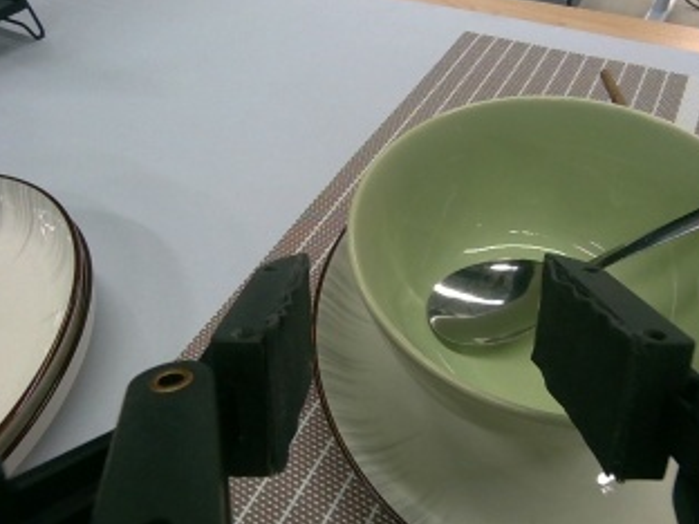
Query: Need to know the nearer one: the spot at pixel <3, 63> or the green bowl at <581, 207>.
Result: The green bowl at <581, 207>.
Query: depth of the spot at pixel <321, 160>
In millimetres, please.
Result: The depth is 277 mm.
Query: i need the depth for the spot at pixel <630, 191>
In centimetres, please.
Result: Looks like 16.7 cm.
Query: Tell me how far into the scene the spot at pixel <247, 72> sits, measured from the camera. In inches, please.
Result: The camera is 13.6 in from the spot at pixel <247, 72>.
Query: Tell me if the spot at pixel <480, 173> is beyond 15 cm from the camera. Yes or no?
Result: Yes
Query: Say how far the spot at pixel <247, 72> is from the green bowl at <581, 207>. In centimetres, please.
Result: Straight line: 25.4 cm.
